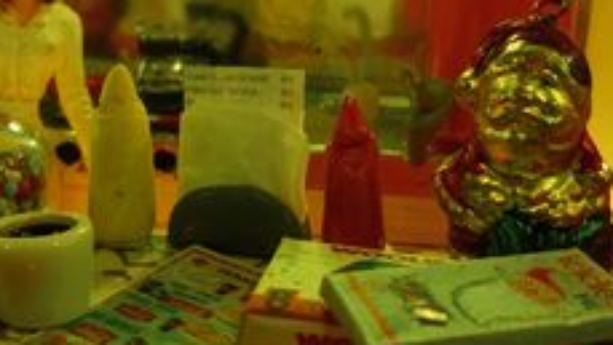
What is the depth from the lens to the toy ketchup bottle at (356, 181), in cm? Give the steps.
Edge pixels: (353, 95), (352, 248)
Actual size across the line of sight ≈ 3.9 cm
Size in the image = √((353 - 352)² + (248 - 95)²) = 153 px
Focal length ≈ 1030 px
Distance = focal length · actual size / size in the image = 1030 · 3.9 / 153 = 26.3 cm
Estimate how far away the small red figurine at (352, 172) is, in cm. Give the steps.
Edge pixels: (353, 95), (352, 248)
Actual size across the line of sight ≈ 3.9 cm
Size in the image = √((353 - 352)² + (248 - 95)²) = 153 px
Distance = focal length · actual size / size in the image = 1030 · 3.9 / 153 = 26.3 cm
